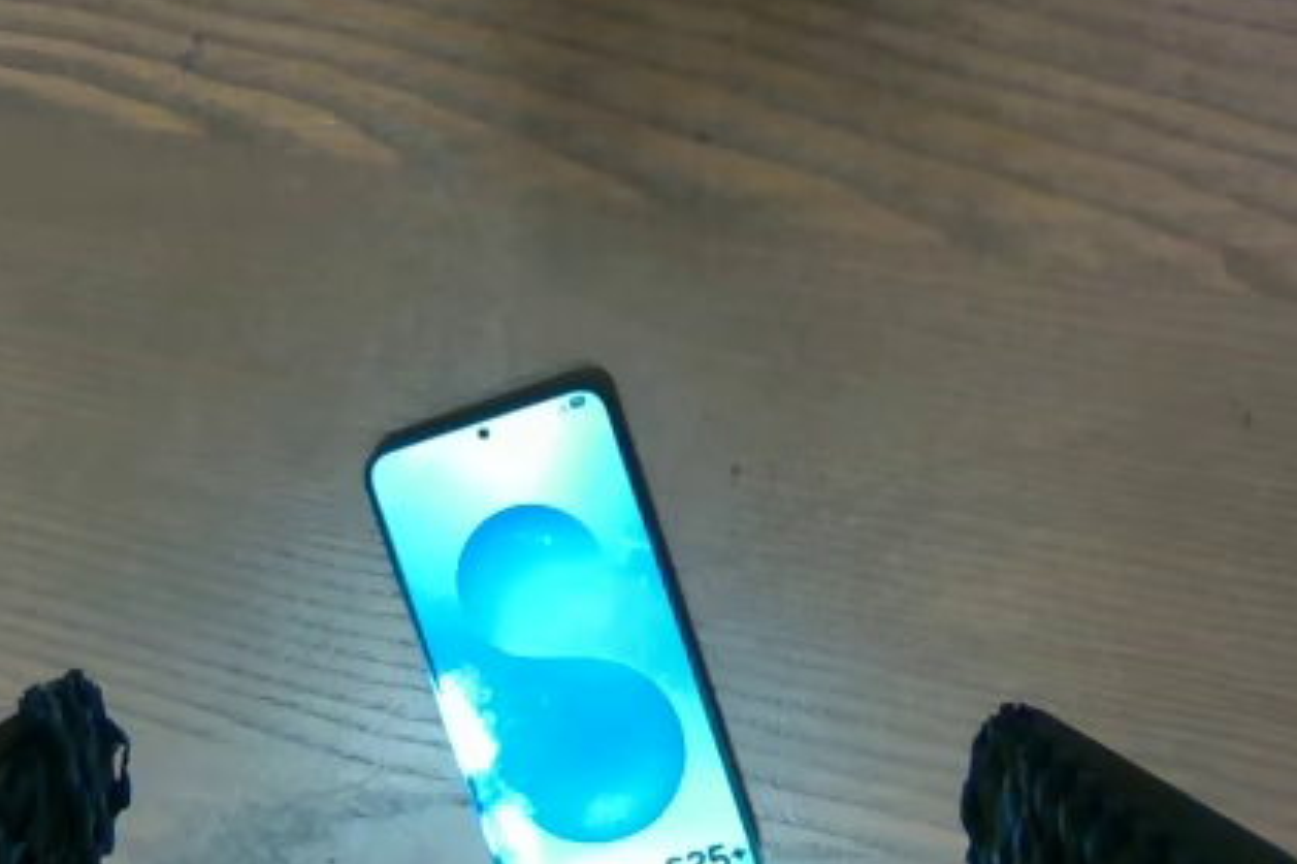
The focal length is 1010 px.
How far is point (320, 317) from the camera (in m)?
0.298
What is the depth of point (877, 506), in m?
0.295
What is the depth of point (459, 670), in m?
0.294
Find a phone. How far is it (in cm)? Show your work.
Pixel: (521, 534)
Edge pixels: (441, 706), (689, 626)
Size in the image = √((689 - 441)² + (706 - 626)²) = 261 px
True size ≈ 7.6 cm
Depth = focal length · true size / size in the image = 1010 · 7.6 / 261 = 29.4 cm
